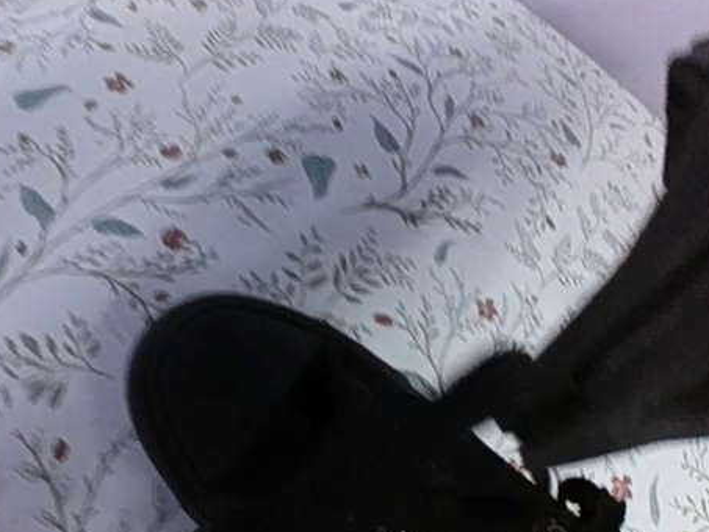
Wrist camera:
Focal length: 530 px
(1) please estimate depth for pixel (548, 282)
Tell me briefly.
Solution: 30.4 cm from the camera.
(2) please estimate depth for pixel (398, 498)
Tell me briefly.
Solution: 15.1 cm from the camera.
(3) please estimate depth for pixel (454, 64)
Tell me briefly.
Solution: 40.8 cm from the camera.
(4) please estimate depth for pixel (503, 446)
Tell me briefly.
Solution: 23.0 cm from the camera.
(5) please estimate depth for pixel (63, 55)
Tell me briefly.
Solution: 26.4 cm from the camera.
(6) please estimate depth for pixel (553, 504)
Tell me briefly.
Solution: 15.7 cm from the camera.
